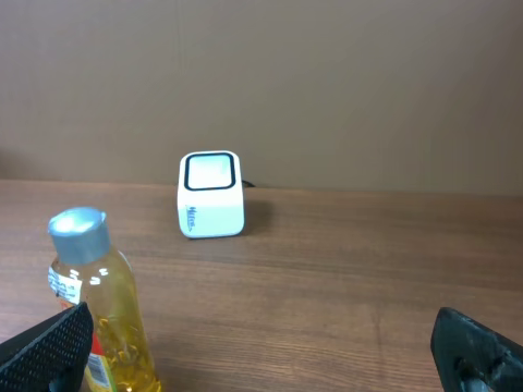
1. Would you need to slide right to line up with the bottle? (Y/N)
N
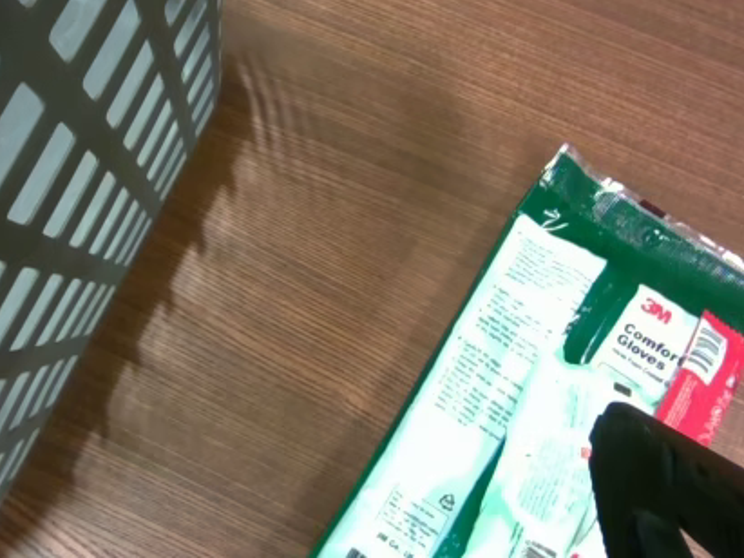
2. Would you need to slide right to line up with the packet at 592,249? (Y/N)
Y
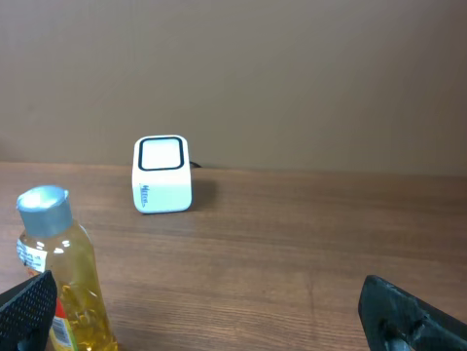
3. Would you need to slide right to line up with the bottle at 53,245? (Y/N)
N
